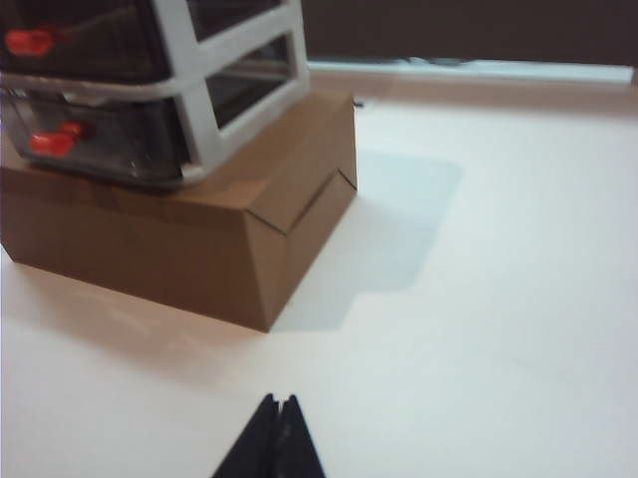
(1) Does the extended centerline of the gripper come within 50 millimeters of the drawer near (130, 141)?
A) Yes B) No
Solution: B)
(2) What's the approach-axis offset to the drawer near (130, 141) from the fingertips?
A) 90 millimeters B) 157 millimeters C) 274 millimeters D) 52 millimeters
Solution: B)
